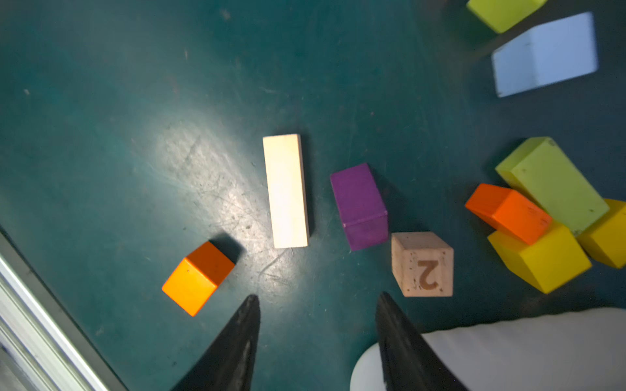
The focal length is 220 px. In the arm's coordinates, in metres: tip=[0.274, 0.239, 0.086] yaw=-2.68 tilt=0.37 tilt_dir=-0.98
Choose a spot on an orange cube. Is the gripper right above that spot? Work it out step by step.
Orange cube: at (199, 278)
Where the gripper would land: (319, 244)
Error right in the picture ≈ -0.082 m
Error up in the picture ≈ -0.014 m
Picture right, in the arm's axes = (cos(yaw), sin(yaw)) = (cos(-2.68), sin(-2.68)) = (-0.895, -0.445)
Picture up, in the arm's axes = (-sin(yaw), cos(yaw)) = (0.445, -0.895)
Move = error right × picture right + error up × picture up = -0.082 × (-0.895, -0.445) + (-0.014) × (0.445, -0.895) = (0.067, 0.049) m
Target = tip + move = (0.274, 0.239) + (0.067, 0.049) = (0.341, 0.288) m
Length of the move = √(0.067² + 0.049²) = 0.083 m
Lined up (within 0.02 m)? 0.083 ≥ 0.02, so no
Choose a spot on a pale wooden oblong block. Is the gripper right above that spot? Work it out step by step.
Pale wooden oblong block: at (286, 191)
Where the gripper would land: (319, 244)
Error right in the picture ≈ -0.024 m
Error up in the picture ≈ 0.040 m
Picture right, in the arm's axes = (cos(yaw), sin(yaw)) = (cos(-2.68), sin(-2.68)) = (-0.895, -0.445)
Picture up, in the arm's axes = (-sin(yaw), cos(yaw)) = (0.445, -0.895)
Move = error right × picture right + error up × picture up = -0.024 × (-0.895, -0.445) + 0.040 × (0.445, -0.895) = (0.039, -0.025) m
Target = tip + move = (0.274, 0.239) + (0.039, -0.025) = (0.313, 0.214) m
Length of the move = √(0.039² + (-0.025)²) = 0.046 m
Lined up (within 0.02 m)? 0.046 ≥ 0.02, so no
